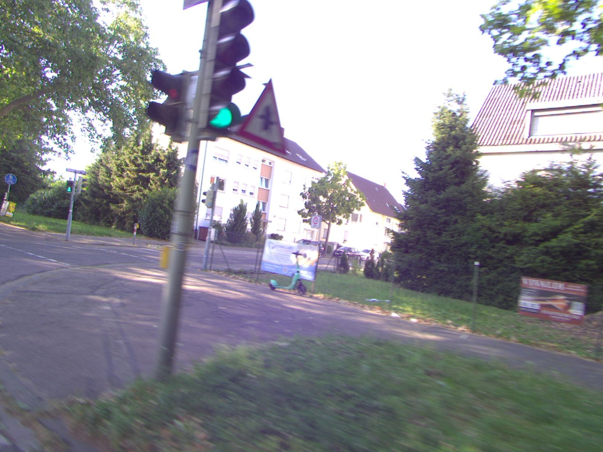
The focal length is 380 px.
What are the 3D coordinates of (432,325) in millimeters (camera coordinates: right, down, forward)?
(3222, 2365, 9280)

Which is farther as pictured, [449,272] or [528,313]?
[449,272]

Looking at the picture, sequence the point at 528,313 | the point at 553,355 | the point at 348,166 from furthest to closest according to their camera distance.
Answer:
1. the point at 348,166
2. the point at 528,313
3. the point at 553,355

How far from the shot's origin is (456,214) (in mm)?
16637

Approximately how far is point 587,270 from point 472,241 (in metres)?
3.78

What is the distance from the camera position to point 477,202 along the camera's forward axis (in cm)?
1603

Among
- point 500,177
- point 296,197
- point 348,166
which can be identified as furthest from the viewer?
point 296,197

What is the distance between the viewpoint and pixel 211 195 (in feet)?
44.2

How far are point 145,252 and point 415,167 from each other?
13.7 m

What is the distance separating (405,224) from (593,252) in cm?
726

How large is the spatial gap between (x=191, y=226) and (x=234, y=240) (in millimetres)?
31458

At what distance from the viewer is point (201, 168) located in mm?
3382

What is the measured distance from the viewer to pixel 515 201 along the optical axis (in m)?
15.1

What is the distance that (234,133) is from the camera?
3338mm

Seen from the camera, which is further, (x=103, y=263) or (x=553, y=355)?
(x=103, y=263)

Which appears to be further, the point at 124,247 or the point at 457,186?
the point at 124,247

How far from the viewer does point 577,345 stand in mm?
9042

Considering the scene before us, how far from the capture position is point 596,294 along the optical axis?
13.0m

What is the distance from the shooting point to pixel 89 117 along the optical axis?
25619mm

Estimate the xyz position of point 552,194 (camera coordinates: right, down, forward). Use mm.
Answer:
(9506, -1142, 14483)

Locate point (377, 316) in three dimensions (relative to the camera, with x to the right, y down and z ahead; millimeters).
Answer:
(1887, 2165, 9385)

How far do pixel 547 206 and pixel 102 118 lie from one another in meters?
22.6

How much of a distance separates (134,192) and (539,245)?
3040 cm
